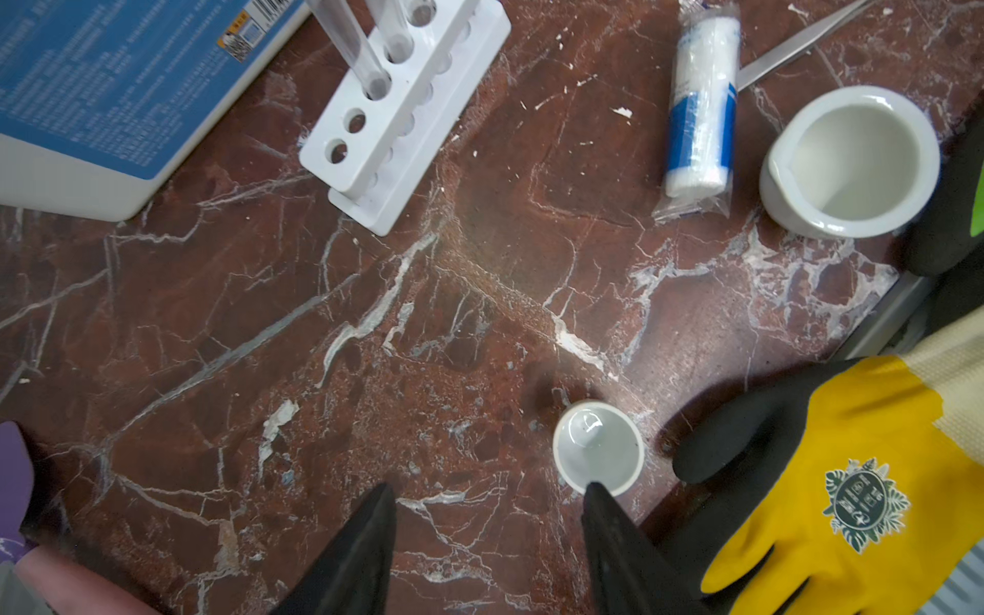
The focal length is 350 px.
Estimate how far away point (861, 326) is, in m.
0.198
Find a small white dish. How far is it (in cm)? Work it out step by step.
Position in the image: (599, 451)
Endpoints: (553, 444), (644, 450)
Size in pixels = sqrt((644 - 553)**2 + (450 - 444)**2) = 91 px
Actual size ~ 4.6 cm
Distance from the camera = focal length * actual size / size in pixels = 350 * 4.6 / 91 = 17.7 cm
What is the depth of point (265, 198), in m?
0.247
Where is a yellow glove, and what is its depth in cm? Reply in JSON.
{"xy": [866, 524], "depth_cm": 17.1}
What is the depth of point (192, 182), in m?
0.254
